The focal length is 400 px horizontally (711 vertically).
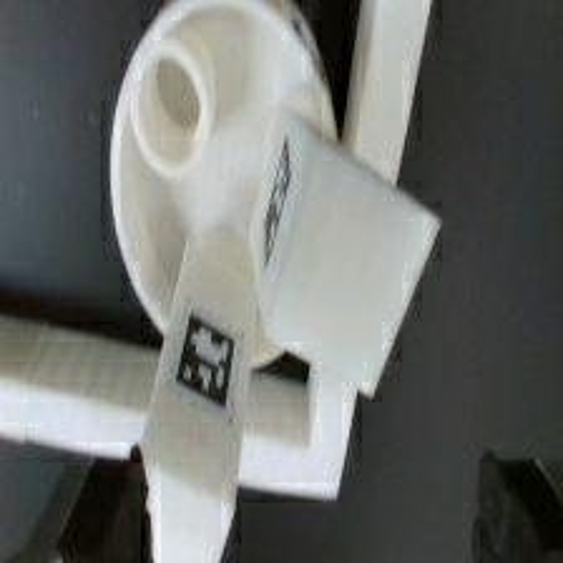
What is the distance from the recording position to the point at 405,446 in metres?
0.257

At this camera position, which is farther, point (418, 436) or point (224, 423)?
point (418, 436)

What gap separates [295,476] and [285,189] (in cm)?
12.7

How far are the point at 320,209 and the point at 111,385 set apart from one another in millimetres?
158

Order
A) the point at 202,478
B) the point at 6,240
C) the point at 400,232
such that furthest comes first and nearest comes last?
the point at 6,240
the point at 202,478
the point at 400,232

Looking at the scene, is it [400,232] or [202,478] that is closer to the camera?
[400,232]

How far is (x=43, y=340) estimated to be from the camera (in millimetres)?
222

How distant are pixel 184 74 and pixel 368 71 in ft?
0.271

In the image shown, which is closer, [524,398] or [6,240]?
[6,240]

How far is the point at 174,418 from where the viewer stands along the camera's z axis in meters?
0.148

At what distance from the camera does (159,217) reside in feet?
0.651

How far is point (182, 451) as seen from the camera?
144 millimetres

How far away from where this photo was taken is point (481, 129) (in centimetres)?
19.9

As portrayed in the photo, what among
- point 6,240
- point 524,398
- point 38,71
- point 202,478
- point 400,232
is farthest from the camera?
point 524,398

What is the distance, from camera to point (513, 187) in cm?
20.8

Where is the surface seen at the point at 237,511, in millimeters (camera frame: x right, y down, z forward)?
(-33, 90, 272)

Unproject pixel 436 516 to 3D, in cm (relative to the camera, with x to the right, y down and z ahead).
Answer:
(10.4, 9.3, 27.5)

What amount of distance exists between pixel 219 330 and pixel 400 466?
150mm

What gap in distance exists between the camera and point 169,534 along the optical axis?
0.479ft

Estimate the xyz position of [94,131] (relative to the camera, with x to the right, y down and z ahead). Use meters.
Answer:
(-0.095, -0.040, 0.198)

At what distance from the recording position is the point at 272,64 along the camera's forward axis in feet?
0.590

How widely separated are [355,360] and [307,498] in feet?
0.552

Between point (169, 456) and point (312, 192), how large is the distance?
79 millimetres
